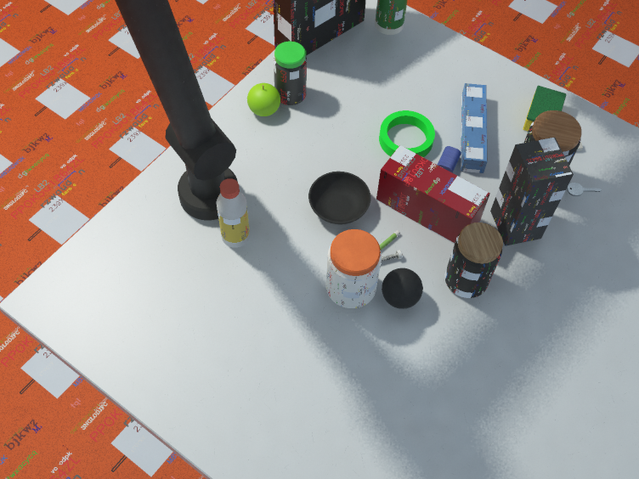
> Compared with the bowl at (339, 197), is the jar at (473, 260) closer to the camera?
yes
> Which of the two, the spot at (472, 190) or the spot at (548, 65), is further from the camera?
the spot at (548, 65)
> I need to know which of the spot at (380, 15) and the spot at (151, 380) is farther from the camera.
the spot at (380, 15)
> What is the depth value of the bottle at (233, 214)?
about 1.28 m
> In the actual world, the bottle at (233, 214) is how far from the jar at (473, 260)?
about 0.38 m
